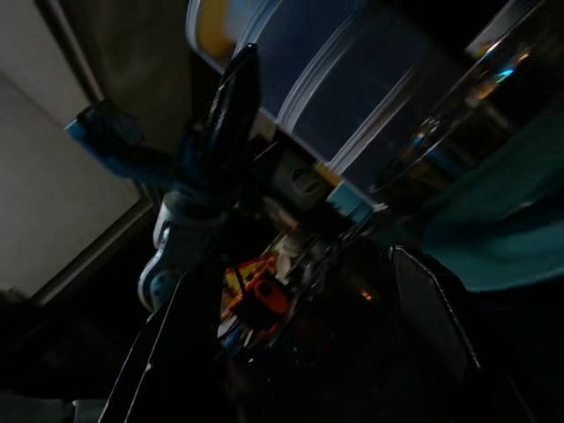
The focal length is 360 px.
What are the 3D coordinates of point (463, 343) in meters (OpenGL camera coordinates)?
(0.036, -0.027, -0.069)

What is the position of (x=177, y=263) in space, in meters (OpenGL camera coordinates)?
(-0.097, -0.057, -0.347)

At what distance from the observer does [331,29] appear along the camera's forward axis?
53.6 cm

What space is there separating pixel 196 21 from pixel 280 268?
0.532 metres

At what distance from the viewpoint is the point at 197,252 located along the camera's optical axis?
0.357m

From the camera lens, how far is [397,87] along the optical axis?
1.794 feet

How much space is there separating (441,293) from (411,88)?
535mm

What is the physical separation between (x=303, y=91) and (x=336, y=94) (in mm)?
51

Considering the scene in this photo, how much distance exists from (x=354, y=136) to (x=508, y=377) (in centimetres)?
54.1

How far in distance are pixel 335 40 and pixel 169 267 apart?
0.406 metres

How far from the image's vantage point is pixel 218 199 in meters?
0.349

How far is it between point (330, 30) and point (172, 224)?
0.379 metres

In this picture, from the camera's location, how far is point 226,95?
301 mm

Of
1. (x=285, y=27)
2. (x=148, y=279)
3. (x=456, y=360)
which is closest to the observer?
(x=456, y=360)

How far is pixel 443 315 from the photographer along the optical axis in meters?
0.077

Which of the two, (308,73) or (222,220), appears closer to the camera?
(222,220)

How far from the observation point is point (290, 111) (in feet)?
1.859

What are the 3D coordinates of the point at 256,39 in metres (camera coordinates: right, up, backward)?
(-0.033, 0.246, -0.545)

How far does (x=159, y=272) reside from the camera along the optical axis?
0.341m

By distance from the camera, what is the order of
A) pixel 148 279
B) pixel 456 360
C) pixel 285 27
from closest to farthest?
pixel 456 360 → pixel 148 279 → pixel 285 27

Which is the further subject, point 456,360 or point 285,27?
point 285,27

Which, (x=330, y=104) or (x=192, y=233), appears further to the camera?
(x=330, y=104)

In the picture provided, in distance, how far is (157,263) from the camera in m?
0.343
